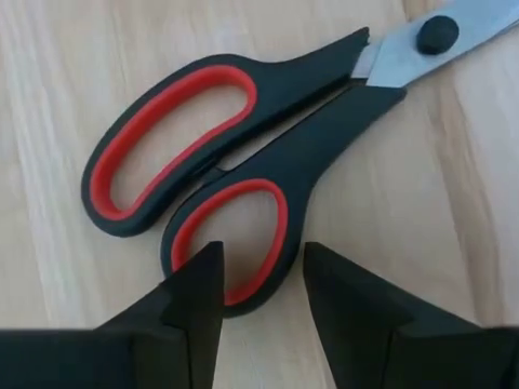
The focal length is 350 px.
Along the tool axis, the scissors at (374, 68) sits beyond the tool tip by 0.010 m.
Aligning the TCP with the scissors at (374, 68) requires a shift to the right.
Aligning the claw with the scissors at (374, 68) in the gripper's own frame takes 0.030 m to the right and 0.056 m up.
